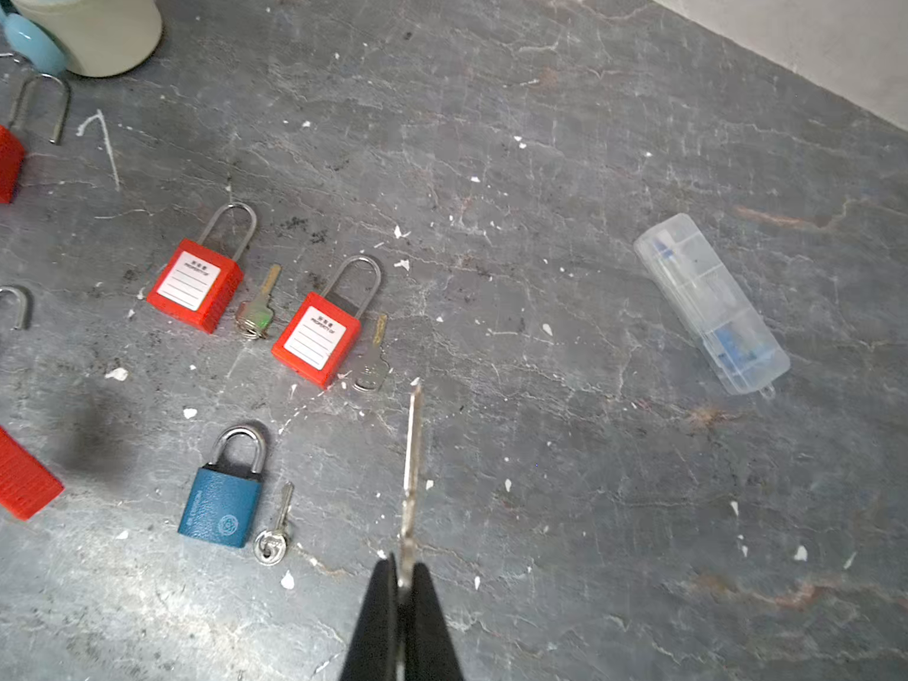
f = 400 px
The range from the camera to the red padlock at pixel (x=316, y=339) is 10 in.
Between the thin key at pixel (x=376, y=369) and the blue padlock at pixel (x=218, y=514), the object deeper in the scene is the thin key.
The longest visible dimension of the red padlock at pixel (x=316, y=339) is 4 in.
